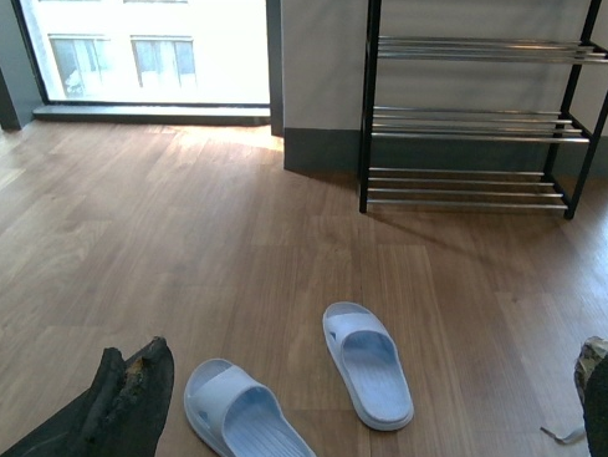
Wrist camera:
**Question:** distance from camera to point (80, 334)? Roughly is fine.
**Answer:** About 0.82 m.

**Question:** How far into the scene is point (69, 32), counting from the camera? Roughly is fine.
**Answer:** Somewhere near 1.84 m.

**Question:** how far away is point (147, 376) from the camera in this shot
Roughly is fine.
**Answer:** 0.09 m from the camera.

**Question:** Point (36, 254) — depth? Roughly is fine.
**Answer:** Point (36, 254) sits about 1.04 m away.

**Question:** So which is further, point (547, 75) or point (50, 455)?
**Answer:** Point (547, 75), it's more distant.

